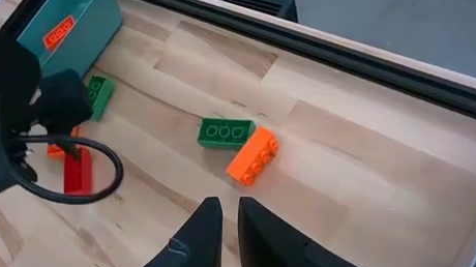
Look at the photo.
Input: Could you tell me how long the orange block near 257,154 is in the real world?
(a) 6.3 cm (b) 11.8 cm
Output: (a)
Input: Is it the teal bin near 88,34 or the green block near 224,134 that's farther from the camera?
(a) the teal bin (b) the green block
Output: (a)
